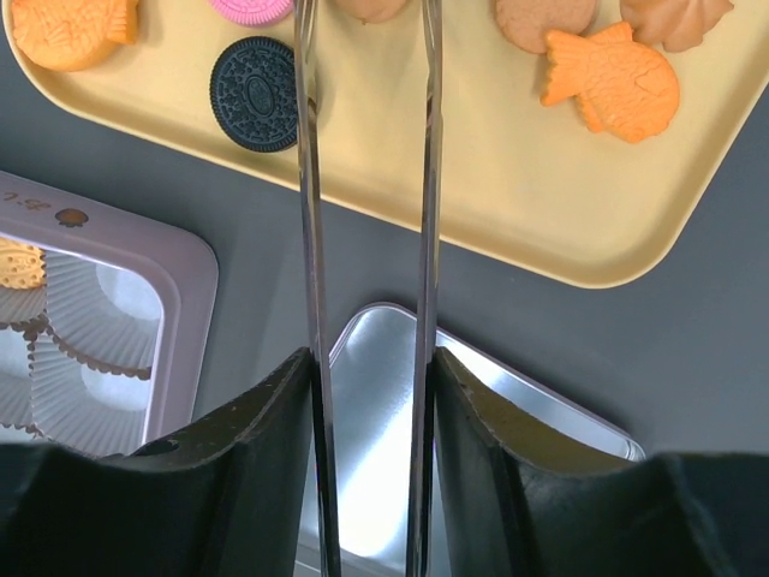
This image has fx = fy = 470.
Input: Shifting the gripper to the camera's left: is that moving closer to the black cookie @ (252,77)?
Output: Yes
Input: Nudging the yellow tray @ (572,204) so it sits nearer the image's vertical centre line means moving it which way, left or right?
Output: Left
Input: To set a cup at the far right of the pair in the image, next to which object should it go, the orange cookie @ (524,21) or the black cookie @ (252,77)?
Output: The orange cookie
